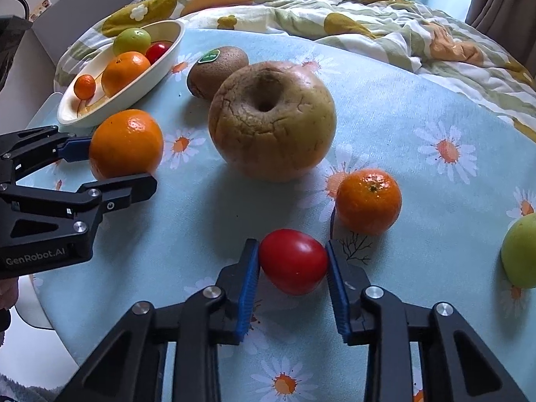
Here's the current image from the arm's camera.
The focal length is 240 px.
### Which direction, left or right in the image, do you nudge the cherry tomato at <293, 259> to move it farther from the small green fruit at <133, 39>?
Right

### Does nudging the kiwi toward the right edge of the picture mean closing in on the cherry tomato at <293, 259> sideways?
Yes

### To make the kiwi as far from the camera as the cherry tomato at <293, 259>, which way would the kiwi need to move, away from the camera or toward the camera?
Toward the camera

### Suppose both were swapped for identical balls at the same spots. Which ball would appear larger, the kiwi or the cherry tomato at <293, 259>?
The cherry tomato

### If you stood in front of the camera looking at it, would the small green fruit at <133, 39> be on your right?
Yes

